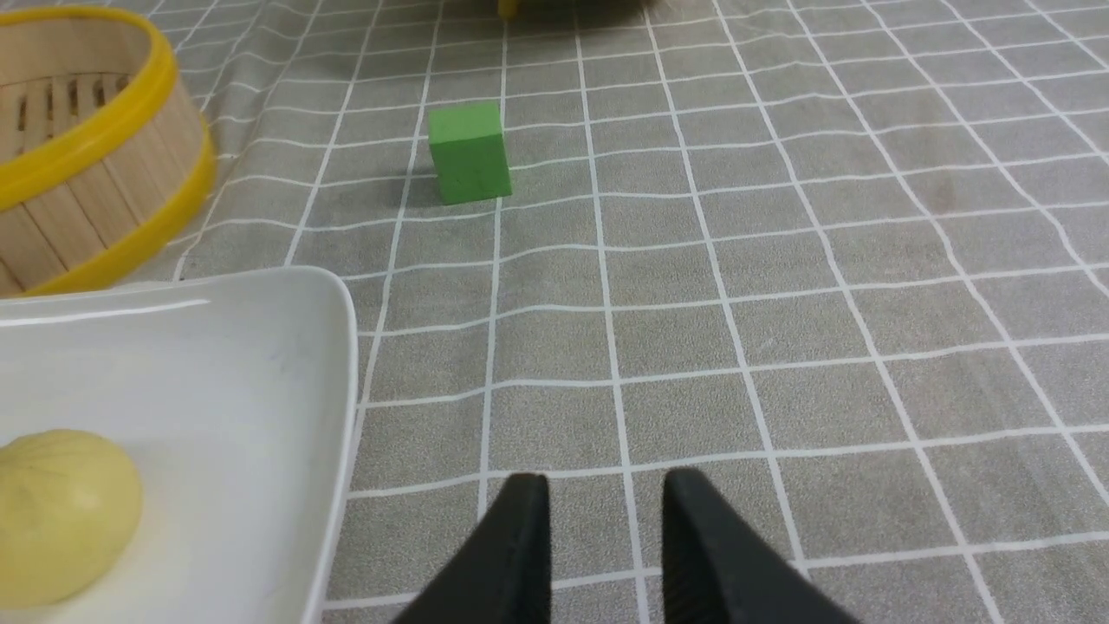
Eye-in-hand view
the cube how wide
1. 31.8cm
2. 15.3cm
3. 7.4cm
4. 3.6cm
Answer: 4
Kindly provide the distance between the cube at [470, 153] and the plate at [287, 347].
1. 13.2cm
2. 3.8cm
3. 8.7cm
4. 5.8cm
Answer: 1
Which has the larger distance to the camera, the plate or the cube?
1. the plate
2. the cube
Answer: 2
